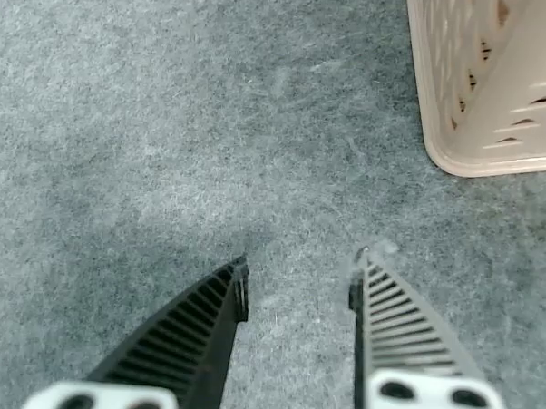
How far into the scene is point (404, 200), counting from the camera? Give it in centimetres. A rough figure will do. 19 cm
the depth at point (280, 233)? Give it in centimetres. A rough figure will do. 19 cm
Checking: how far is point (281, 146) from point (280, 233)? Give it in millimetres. 44 mm
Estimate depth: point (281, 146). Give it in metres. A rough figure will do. 0.20 m
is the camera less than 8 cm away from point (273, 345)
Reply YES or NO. NO
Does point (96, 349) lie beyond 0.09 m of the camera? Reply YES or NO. YES
